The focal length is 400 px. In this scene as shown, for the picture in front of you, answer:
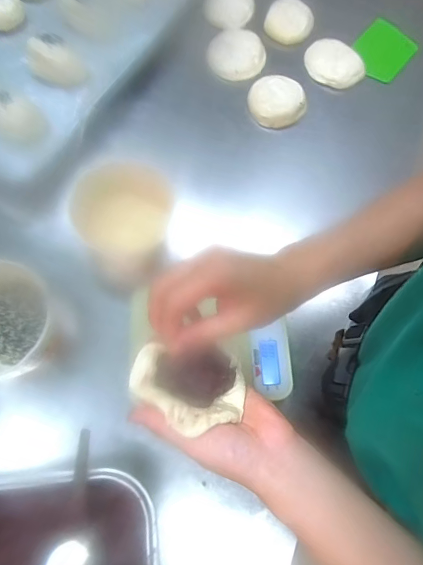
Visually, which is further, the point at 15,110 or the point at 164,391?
the point at 15,110

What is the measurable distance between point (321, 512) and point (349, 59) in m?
0.651

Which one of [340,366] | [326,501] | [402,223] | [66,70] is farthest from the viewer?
[66,70]

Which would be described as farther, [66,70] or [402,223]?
[66,70]

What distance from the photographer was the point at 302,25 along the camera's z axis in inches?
26.36

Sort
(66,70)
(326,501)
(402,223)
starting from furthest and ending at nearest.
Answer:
(66,70) > (402,223) > (326,501)

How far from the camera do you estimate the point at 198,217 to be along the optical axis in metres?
0.615

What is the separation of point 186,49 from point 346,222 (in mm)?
471

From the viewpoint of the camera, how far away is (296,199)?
0.617m

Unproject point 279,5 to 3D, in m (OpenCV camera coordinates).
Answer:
(0.114, -0.466, 0.666)

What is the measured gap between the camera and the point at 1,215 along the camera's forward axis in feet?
1.784

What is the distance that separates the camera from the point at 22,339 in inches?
18.72

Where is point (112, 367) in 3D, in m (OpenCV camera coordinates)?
(-0.137, 0.117, 0.548)

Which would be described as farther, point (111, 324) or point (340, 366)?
point (111, 324)

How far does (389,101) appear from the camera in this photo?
652 millimetres

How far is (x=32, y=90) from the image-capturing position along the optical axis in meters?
0.617

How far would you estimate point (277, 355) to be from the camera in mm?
484

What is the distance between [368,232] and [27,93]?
561mm

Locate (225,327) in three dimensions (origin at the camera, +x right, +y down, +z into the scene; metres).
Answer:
(0.011, 0.033, 0.297)

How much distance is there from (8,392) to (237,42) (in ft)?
2.068

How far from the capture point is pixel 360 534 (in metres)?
0.286

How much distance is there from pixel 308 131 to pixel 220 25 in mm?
246

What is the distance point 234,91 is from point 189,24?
147mm
